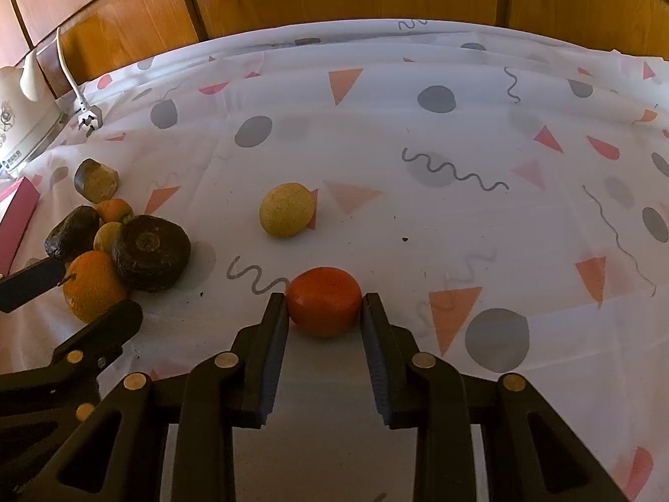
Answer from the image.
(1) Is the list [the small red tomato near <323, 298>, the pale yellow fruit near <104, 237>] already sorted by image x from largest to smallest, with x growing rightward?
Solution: yes
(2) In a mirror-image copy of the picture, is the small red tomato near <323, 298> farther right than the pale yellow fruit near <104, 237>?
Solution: no
